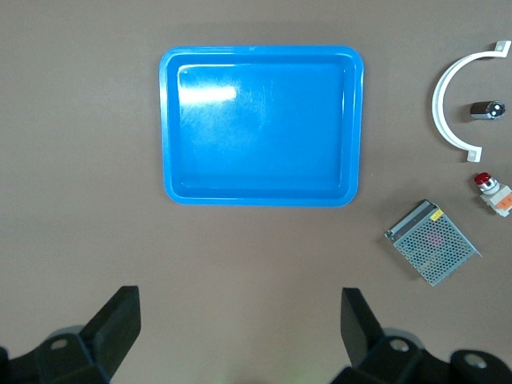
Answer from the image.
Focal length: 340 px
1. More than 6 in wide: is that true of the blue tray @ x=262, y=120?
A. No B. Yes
B
